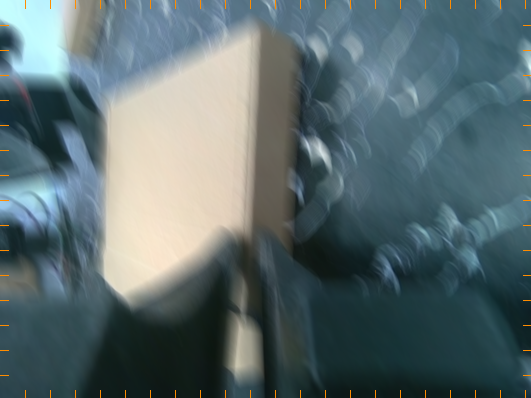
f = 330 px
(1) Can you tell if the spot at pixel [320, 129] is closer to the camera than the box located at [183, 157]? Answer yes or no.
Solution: Yes
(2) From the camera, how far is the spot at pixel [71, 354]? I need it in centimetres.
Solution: About 3.1 cm
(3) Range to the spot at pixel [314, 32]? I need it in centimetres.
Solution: About 15.9 cm
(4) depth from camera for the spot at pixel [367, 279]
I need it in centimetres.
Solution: About 13.5 cm
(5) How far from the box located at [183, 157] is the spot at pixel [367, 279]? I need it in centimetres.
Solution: About 11.6 cm
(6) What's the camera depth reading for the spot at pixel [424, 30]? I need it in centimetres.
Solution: About 11.9 cm
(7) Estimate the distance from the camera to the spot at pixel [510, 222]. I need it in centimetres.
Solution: About 9.8 cm
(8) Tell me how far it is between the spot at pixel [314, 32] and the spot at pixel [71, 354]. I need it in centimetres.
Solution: About 16.6 cm
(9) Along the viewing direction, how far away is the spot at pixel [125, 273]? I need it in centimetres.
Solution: About 24.4 cm
